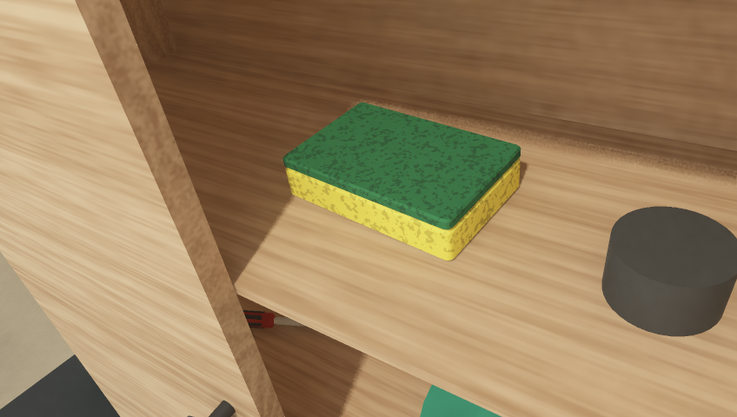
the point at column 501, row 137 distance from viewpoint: 0.330 metres
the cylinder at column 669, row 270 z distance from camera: 0.202 metres
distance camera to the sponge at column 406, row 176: 0.268 metres
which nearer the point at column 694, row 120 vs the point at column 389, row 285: the point at column 389, row 285
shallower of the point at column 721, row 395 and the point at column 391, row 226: the point at column 721, row 395
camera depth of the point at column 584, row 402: 0.195 metres
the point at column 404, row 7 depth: 0.351 metres
